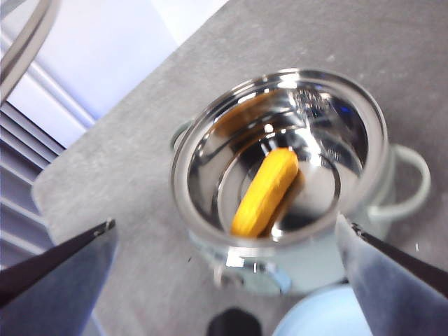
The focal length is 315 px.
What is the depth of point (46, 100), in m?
1.295
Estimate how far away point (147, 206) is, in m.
0.553
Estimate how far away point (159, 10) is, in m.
1.453
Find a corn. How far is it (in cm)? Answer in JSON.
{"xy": [266, 192], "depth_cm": 36.8}
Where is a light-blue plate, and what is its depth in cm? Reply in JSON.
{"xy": [315, 316], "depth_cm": 34.1}
